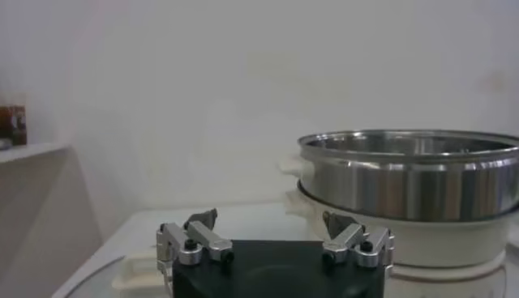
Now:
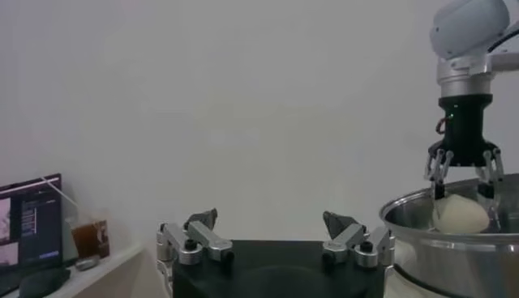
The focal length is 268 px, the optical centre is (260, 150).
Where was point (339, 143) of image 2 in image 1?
[287, 80]
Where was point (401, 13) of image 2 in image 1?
out of view
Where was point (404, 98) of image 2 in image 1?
[359, 49]
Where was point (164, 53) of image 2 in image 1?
out of view
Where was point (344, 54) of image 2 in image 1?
out of view
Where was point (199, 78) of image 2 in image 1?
out of view
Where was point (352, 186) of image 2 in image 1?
[290, 124]
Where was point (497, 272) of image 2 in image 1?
[370, 188]
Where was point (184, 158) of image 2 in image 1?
[124, 59]
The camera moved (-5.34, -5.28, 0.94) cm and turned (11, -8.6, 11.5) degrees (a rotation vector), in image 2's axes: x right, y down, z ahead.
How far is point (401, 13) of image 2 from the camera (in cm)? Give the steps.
Same point in image 1: out of view, so can't triangulate
Estimated depth ≈ 68.4 cm
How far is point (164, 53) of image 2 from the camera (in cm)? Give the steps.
Same point in image 1: out of view, so can't triangulate
Estimated depth ≈ 71.1 cm
